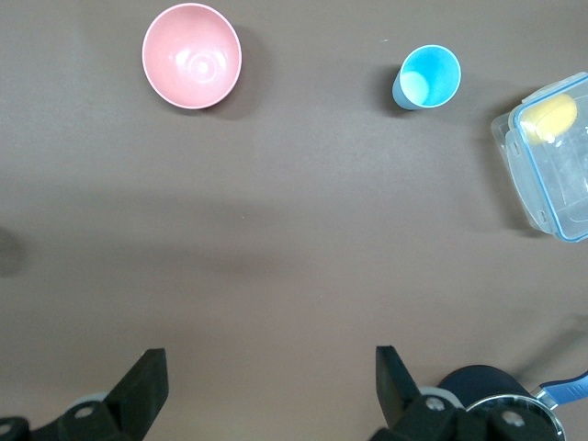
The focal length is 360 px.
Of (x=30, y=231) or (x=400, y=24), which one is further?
(x=30, y=231)

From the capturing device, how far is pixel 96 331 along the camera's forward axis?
58.0 cm

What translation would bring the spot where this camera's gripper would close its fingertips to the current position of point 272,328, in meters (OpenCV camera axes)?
(-0.028, 0.113, 0.412)

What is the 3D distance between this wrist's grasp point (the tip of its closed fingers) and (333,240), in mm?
396

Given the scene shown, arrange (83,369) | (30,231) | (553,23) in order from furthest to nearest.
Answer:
(83,369), (30,231), (553,23)

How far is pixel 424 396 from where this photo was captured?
4.31 inches

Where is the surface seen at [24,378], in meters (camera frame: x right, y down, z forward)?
(-0.457, 0.263, 0.593)

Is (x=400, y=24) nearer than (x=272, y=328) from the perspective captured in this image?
Yes

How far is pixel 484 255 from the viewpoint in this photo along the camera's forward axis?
1.812ft

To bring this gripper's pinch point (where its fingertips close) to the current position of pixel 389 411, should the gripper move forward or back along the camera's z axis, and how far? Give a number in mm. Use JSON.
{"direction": "back", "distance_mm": 36}

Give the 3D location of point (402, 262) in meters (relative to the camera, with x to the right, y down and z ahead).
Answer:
(0.167, 0.063, 0.556)

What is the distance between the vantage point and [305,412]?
1.968ft

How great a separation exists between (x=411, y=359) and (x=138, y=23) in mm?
665

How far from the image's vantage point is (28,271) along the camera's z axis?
565 mm

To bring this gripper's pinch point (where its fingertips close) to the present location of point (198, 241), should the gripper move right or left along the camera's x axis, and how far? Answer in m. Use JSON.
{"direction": "left", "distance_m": 0.141}

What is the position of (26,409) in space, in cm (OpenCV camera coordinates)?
(-45.9, 31.8, 60.0)

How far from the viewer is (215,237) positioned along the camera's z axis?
0.554 meters

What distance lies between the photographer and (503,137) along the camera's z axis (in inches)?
19.86

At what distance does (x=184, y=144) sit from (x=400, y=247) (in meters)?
0.365

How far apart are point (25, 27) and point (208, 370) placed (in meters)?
0.588

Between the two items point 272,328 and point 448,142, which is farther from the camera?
point 272,328

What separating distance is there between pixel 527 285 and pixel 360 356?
0.949 feet

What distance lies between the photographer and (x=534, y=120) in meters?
0.459

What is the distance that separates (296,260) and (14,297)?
1.517ft

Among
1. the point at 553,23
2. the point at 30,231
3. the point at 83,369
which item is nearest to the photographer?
the point at 553,23

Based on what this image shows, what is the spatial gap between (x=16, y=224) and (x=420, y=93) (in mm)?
649

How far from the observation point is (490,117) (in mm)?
520
